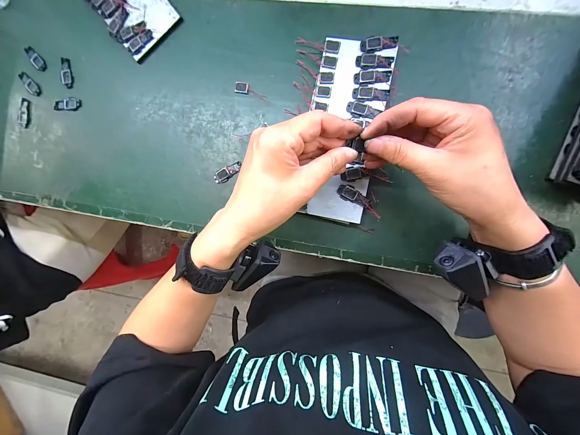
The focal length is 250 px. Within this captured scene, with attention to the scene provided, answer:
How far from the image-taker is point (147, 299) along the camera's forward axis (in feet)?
0.878

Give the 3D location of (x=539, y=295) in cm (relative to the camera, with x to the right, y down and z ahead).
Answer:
(21.9, 6.8, 21.8)

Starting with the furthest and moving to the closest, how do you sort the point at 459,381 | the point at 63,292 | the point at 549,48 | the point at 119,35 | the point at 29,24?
the point at 63,292
the point at 29,24
the point at 119,35
the point at 549,48
the point at 459,381

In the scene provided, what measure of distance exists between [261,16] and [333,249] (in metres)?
0.302

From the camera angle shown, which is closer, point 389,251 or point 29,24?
point 389,251

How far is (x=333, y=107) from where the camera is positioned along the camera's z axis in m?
0.286

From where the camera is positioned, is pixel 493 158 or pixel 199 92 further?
pixel 199 92

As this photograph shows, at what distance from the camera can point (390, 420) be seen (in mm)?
202

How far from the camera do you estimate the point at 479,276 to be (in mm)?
222

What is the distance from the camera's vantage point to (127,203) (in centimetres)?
34.4

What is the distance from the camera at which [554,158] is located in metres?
0.269

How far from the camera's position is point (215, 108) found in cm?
32.1

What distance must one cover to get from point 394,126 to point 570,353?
265 millimetres

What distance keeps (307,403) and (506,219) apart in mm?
211

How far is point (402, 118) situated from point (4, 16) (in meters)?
0.563

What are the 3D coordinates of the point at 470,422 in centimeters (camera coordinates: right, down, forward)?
(13.6, 15.5, 18.8)

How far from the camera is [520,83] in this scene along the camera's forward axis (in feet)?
0.895

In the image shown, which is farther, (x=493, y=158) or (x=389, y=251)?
(x=389, y=251)

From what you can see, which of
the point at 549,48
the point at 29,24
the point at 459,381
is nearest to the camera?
the point at 459,381

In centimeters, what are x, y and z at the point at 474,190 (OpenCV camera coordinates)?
(13.8, -2.0, 18.6)

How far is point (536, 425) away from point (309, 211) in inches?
10.95

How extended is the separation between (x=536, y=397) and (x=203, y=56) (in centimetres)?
51.7

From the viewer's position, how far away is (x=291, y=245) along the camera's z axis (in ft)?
1.041
